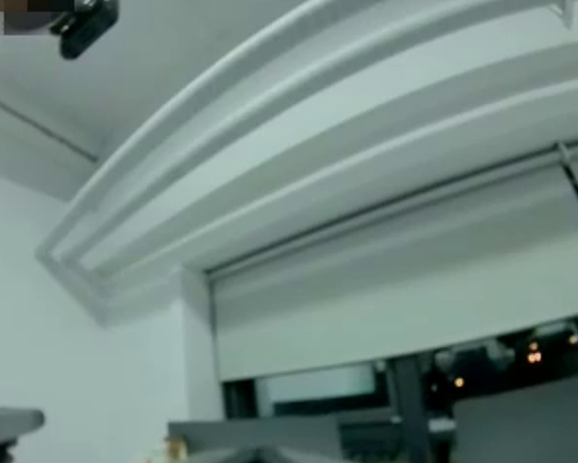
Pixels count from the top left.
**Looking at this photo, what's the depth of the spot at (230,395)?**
4.4 feet from the camera.

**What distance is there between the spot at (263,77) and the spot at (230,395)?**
approx 5.6 feet

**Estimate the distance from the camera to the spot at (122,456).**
Around 4.0 feet.

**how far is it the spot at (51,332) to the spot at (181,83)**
Looks like 6.2 feet.

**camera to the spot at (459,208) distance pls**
3.6 feet.

